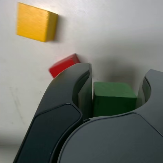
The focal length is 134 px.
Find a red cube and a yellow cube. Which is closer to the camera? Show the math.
Red cube: at (64, 65), depth ≈ 19.8 cm
Yellow cube: at (36, 22), depth ≈ 17.0 cm
Compare the depths: 17.0 < 19.8
Closer to the camera: yellow cube
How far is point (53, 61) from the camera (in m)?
0.235
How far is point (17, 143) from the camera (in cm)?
31.3
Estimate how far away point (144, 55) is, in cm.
22.4
